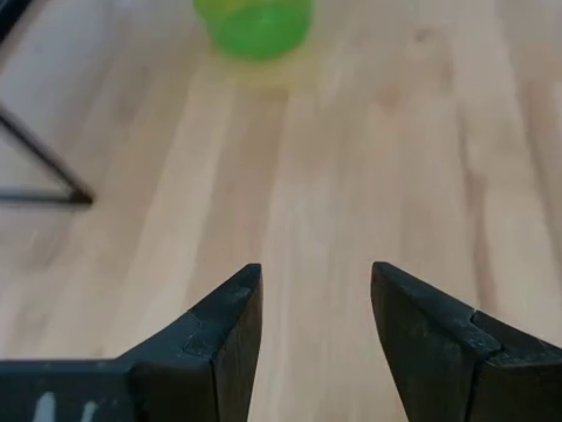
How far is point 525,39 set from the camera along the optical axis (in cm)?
33.0

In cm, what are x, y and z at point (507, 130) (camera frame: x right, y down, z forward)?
(17.3, -6.1, 28.7)

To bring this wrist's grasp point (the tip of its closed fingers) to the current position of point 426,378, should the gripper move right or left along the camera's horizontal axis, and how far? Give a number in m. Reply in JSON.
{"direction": "right", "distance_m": 0.017}

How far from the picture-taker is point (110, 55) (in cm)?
39.9

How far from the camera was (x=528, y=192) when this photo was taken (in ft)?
0.852

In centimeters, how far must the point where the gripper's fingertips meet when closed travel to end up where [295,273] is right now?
14.8

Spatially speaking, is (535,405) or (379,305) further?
(379,305)

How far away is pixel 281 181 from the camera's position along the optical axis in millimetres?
293

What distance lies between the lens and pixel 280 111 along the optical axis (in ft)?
1.075

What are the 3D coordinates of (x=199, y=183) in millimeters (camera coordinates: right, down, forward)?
(-65, -22, 303)

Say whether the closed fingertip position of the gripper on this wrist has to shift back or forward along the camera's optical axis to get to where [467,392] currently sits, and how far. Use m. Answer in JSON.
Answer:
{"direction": "back", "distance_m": 0.050}

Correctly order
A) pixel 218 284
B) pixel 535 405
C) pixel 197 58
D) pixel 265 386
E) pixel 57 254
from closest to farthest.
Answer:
pixel 535 405 < pixel 265 386 < pixel 218 284 < pixel 57 254 < pixel 197 58

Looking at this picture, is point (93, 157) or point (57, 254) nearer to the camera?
point (57, 254)

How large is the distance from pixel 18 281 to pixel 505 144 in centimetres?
37.8

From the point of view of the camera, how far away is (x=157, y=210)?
0.969 ft

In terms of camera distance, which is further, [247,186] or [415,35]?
[415,35]

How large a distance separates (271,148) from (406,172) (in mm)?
108

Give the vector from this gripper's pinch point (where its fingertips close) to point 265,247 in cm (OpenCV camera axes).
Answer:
(-2.2, 0.6, 15.8)

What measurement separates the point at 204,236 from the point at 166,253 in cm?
3.0

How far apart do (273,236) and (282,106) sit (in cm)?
12.5

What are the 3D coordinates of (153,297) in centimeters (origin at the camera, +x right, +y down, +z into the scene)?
(-8.7, 5.9, 26.1)

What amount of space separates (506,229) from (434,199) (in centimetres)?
4.9

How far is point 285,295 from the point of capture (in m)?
0.248

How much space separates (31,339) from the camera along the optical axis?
0.845ft

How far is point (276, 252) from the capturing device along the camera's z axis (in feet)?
0.867

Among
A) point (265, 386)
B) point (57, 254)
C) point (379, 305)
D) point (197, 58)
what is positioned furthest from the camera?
point (197, 58)

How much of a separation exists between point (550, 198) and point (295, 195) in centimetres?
17.6
